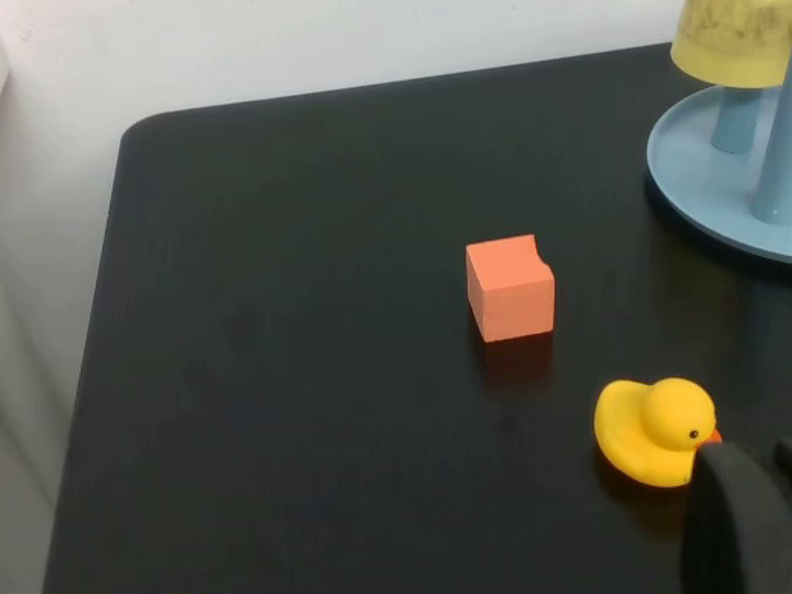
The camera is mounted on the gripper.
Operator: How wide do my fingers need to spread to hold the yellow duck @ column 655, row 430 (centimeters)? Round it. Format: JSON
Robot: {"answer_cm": 5}
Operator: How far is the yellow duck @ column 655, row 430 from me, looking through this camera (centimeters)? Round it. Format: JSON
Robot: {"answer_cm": 38}
